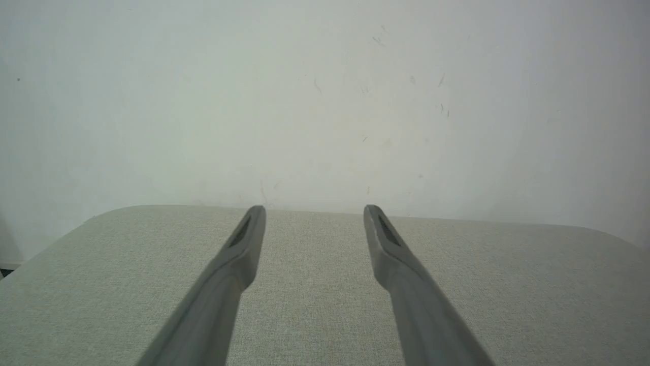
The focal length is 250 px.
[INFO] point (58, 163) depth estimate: 51.6 centimeters.
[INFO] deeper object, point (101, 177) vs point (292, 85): Point (101, 177).
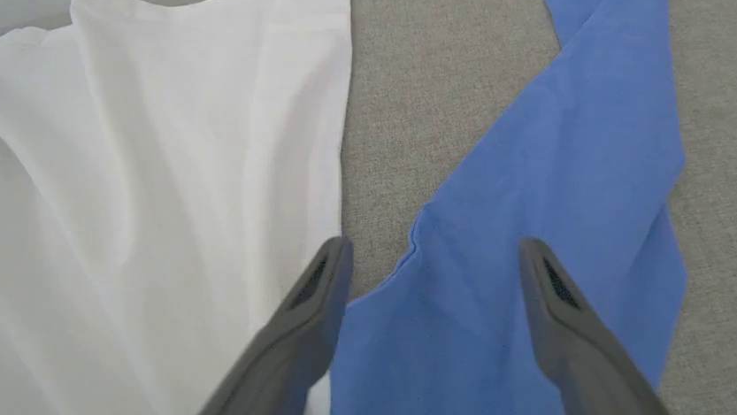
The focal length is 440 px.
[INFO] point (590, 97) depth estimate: 19.9 centimeters.
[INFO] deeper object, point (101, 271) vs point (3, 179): Point (3, 179).
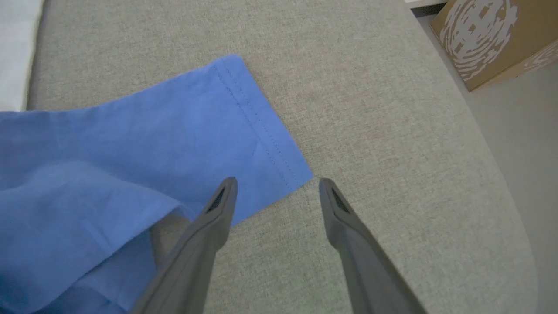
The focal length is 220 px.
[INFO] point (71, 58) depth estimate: 14.7 centimeters.
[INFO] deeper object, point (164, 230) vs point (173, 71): Point (173, 71).
